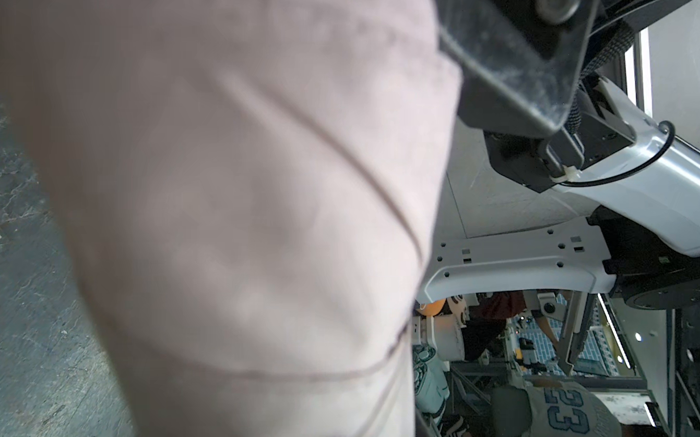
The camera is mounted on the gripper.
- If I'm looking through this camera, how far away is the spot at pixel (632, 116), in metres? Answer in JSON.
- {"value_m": 0.211}
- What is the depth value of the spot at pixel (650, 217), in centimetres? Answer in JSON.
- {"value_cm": 27.7}
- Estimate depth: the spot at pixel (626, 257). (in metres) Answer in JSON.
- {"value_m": 0.348}
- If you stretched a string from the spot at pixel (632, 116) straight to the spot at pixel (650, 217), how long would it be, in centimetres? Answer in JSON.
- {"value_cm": 10.2}
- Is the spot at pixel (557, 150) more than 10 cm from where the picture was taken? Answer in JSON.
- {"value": true}
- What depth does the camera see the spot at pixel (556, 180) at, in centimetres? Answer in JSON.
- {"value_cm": 21.3}
